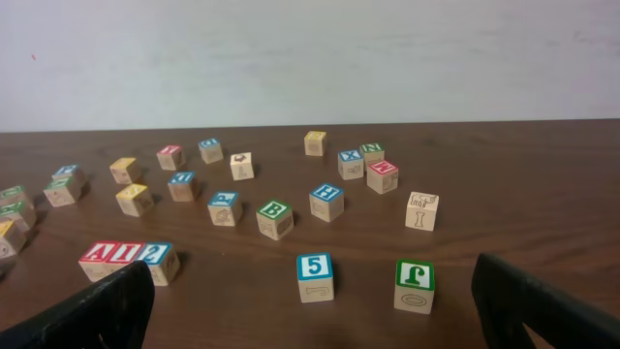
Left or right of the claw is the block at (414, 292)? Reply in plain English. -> Measured against the claw, the block at (414, 292) lies right.
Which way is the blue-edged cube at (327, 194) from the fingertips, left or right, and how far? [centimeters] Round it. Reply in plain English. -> Lining my fingers up with the blue-edged cube at (327, 194) takes a sideways move of 2 centimeters to the right.
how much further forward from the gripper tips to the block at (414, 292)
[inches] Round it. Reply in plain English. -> The axial distance from the jaws to the block at (414, 292) is 5 inches.
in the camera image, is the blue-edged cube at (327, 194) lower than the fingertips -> No.
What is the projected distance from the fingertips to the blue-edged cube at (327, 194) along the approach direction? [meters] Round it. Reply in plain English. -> The along-axis distance from the fingertips to the blue-edged cube at (327, 194) works out to 0.25 meters.
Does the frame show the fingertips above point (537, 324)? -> Yes.
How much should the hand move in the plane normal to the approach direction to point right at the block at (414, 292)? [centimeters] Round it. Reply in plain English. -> The alignment correction needed for the block at (414, 292) in gripper coordinates is 9 centimeters to the right and 12 centimeters down.
